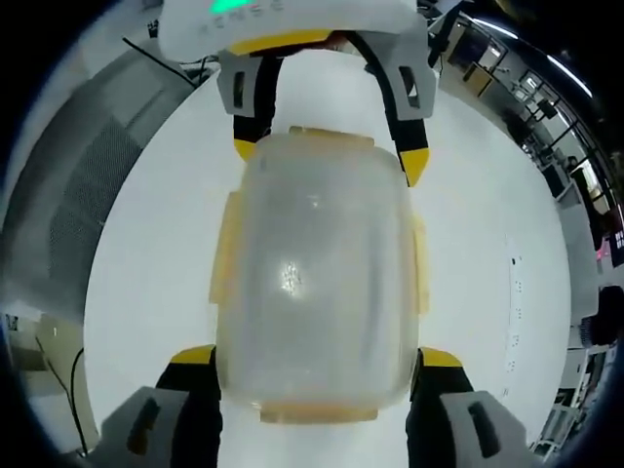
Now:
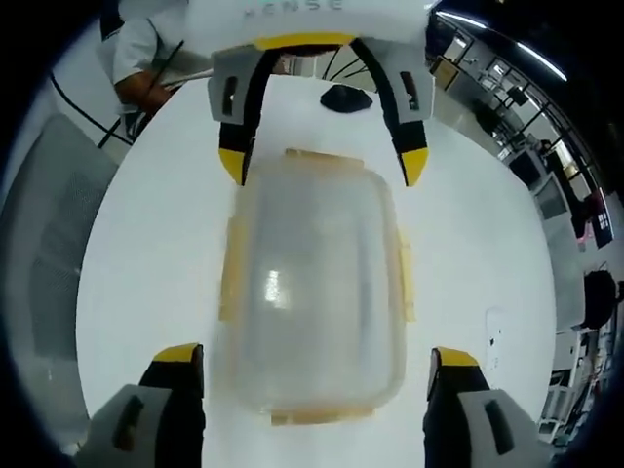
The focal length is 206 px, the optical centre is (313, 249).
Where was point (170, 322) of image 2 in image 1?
[240, 162]
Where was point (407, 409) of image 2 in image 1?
[448, 285]
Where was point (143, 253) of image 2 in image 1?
[225, 124]
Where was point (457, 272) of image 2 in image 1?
[476, 188]
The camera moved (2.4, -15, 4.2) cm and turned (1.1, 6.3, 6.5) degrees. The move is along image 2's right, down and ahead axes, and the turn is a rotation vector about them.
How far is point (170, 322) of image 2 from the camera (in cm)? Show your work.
Same point in image 1: (240, 162)
Lens distortion: too large to triangulate
Estimated depth ~ 15.1 cm
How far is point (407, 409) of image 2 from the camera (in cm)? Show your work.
Same point in image 1: (448, 285)
Lens distortion: too large to triangulate
Estimated depth ~ 15.9 cm
